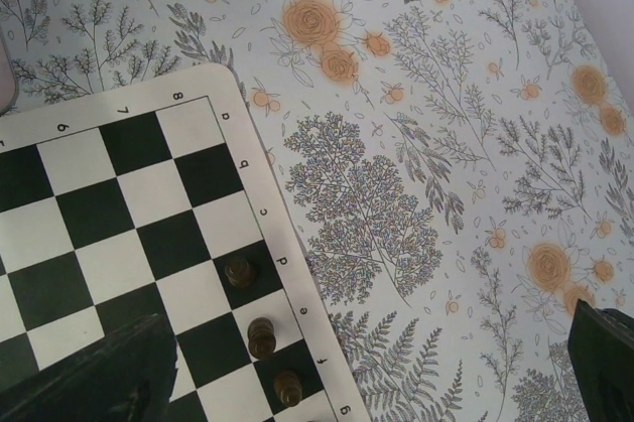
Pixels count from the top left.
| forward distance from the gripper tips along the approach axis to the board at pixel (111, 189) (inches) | 7.0 |
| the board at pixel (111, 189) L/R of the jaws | left |
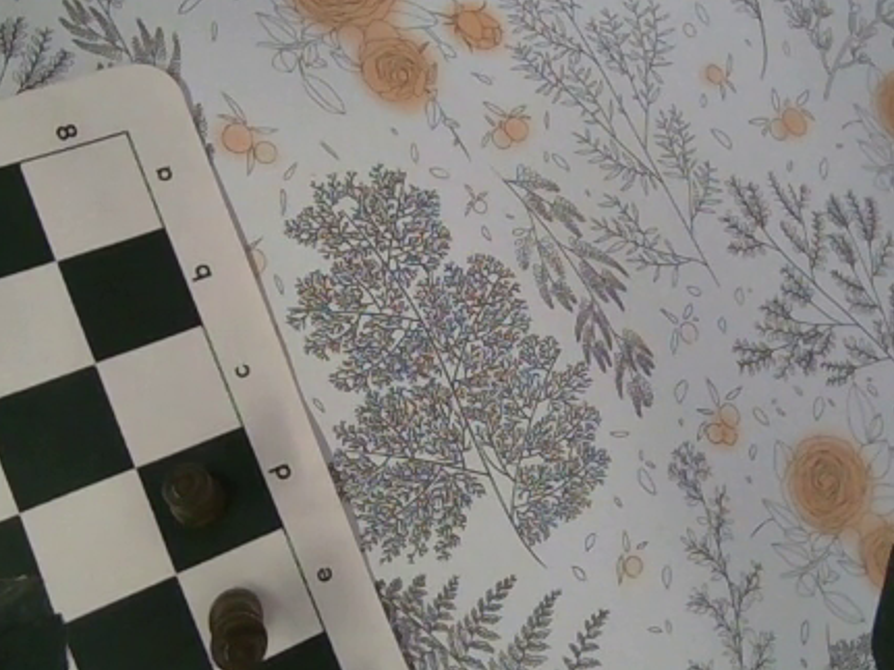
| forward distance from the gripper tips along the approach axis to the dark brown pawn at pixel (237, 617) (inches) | 4.6 |
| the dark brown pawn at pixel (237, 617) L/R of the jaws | left |
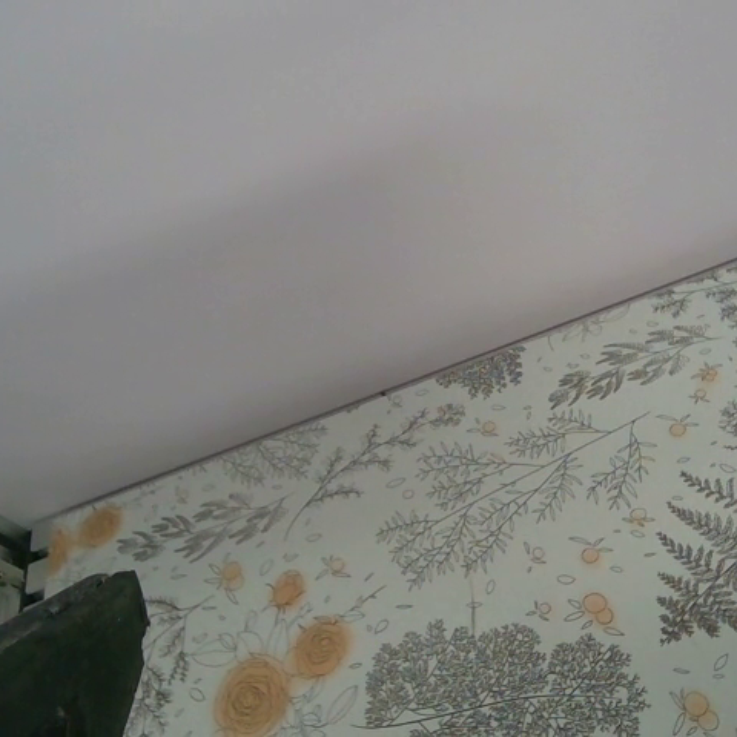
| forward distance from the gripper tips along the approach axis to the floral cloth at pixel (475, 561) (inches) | 8.0 |
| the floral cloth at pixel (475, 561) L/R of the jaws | right |
